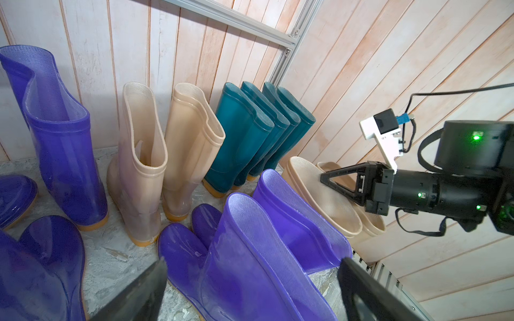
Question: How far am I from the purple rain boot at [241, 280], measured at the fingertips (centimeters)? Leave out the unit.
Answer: 14.2

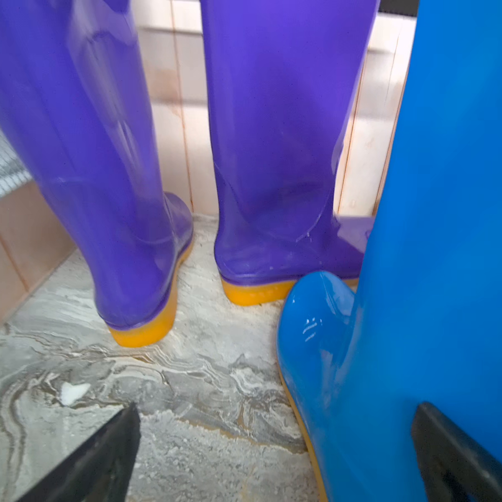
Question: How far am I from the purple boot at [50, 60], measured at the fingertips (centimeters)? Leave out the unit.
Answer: 17.5

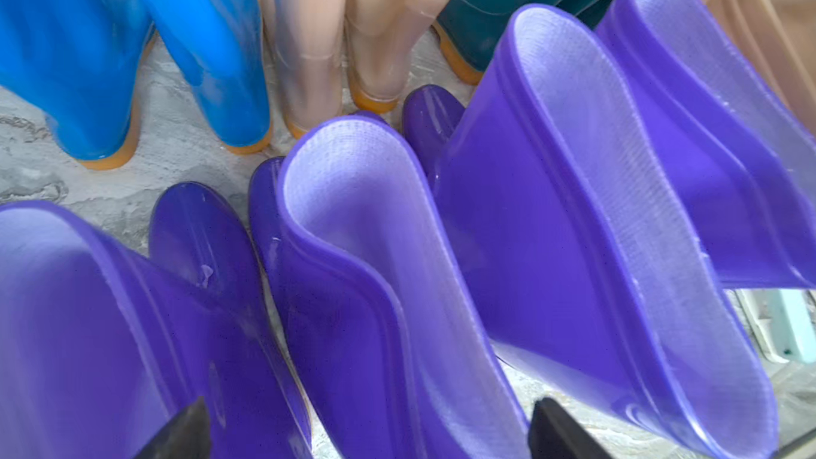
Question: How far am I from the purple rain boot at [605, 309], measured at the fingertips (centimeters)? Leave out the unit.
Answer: 10.0

